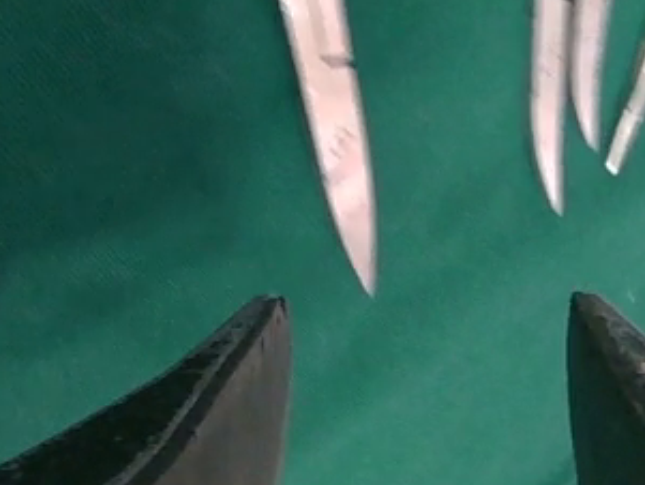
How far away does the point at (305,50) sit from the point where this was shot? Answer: Depth: 14.7 cm.
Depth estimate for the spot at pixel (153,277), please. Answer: About 15.2 cm from the camera.
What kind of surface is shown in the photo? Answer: A green cloth-like surface
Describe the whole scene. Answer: Several slim metal tools lie on a green surface, reaching in from the top and right of the view. Most of them taper to points, and one at the right has a blunter end. Two dark gripper fingers reach in from the bottom corners.
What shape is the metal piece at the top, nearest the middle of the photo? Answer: It is long and narrow, tapering to a sharp point.
